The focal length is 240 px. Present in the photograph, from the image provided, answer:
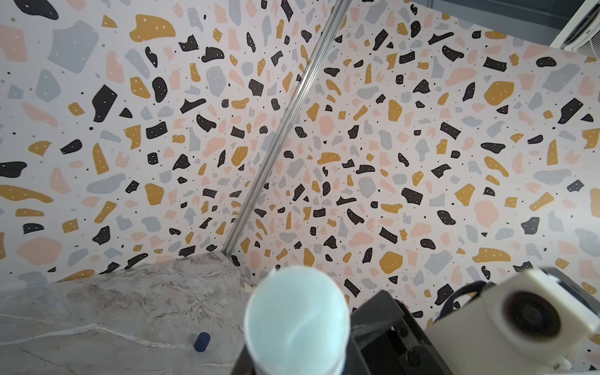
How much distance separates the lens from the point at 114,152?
1.518ft

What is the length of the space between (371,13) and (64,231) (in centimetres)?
91.8

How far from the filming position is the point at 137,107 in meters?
0.462

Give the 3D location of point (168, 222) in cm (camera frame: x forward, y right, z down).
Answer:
(63.3, -34.7, 8.9)

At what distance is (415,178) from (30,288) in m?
0.872

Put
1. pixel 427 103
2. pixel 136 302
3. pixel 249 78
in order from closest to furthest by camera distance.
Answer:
pixel 136 302
pixel 249 78
pixel 427 103

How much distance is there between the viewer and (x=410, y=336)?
148 millimetres

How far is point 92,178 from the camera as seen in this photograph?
17.80 inches

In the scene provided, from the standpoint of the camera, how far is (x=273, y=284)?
0.061 m

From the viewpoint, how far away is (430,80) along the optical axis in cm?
68.2

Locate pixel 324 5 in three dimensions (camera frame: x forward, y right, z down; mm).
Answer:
(728, 73, -493)

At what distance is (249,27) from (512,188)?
0.728m

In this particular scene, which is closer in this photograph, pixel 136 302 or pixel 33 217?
pixel 33 217

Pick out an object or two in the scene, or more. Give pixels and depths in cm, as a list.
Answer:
- small dark blue cap (201,342): 47.5 cm

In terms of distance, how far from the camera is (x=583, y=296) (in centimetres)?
11.0

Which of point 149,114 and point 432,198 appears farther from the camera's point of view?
point 432,198

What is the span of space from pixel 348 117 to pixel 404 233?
36.6cm

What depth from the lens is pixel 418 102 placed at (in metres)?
0.688
